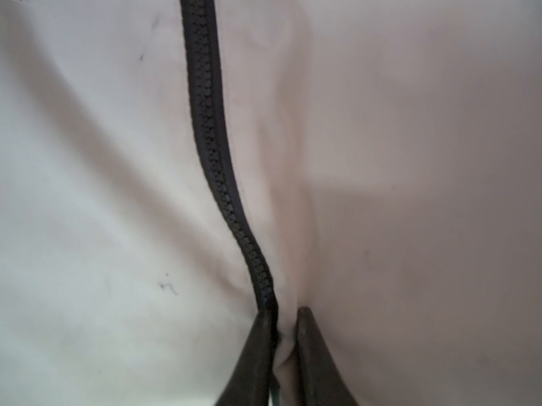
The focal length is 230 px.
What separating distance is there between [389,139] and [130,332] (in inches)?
4.84

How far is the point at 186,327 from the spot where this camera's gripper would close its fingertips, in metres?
0.040

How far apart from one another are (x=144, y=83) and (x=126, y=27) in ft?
0.063

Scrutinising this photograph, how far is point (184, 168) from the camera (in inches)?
3.35

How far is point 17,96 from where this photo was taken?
0.087 metres

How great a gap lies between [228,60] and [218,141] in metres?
0.026

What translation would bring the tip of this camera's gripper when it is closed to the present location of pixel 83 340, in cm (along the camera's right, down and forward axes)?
(-8.0, 0.2, 0.0)

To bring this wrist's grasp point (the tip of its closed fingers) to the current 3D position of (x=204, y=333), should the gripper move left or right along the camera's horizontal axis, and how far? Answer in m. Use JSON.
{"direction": "left", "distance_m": 0.033}

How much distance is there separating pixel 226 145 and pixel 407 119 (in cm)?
6.6

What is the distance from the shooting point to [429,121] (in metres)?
0.080

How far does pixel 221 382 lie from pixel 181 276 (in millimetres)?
46

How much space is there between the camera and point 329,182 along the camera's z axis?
0.087 m

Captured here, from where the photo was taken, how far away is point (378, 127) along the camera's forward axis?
82 mm

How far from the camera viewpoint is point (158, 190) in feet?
0.285

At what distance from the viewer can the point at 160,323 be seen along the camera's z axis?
95 mm

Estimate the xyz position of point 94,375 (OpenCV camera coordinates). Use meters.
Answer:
(-0.071, 0.065, 0.096)

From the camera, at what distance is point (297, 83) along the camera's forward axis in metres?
0.080

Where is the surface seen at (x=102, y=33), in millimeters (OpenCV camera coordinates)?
(-60, -56, 83)

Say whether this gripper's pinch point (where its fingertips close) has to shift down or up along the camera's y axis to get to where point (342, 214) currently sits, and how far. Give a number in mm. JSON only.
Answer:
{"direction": "up", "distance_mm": 45}

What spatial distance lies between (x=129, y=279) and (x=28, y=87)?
0.247ft

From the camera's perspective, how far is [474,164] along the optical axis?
0.263ft

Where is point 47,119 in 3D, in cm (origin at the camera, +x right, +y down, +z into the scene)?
(-8.2, -2.8, 8.7)
